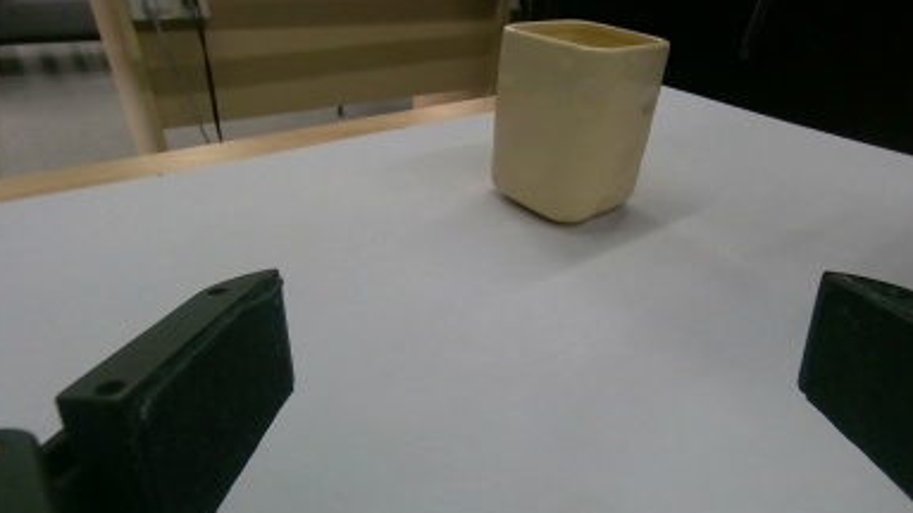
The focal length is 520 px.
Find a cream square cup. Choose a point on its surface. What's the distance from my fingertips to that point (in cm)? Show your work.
Where the fingertips would meet: at (537, 290), depth: about 11.2 cm
Cream square cup: at (580, 68), depth: about 28.3 cm
Ahead = object depth - fingertip depth = 28.3 - 11.2 = 17.1 cm
Right of the fingertips: about 3.9 cm
Down from the fingertips: about -11.9 cm
Total distance = sqrt(ahead^2 + right^2 + down^2) = sqrt(17.1^2 + 3.9^2 + (-11.9)^2) = 21.2 cm
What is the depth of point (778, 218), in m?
0.379
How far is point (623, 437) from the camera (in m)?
0.206
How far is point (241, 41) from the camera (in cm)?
141.6
